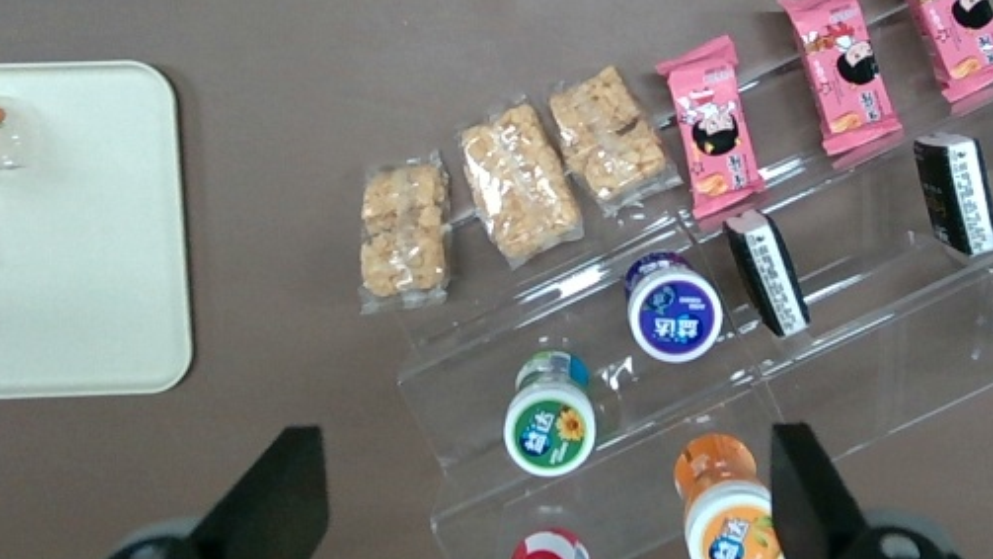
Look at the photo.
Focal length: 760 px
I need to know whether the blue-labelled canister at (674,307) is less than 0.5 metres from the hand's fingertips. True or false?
true

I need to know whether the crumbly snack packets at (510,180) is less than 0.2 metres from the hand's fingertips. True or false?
false

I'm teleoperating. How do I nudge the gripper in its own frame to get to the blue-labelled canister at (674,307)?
0.051 metres to the right, 0.065 metres down and 0.292 metres forward

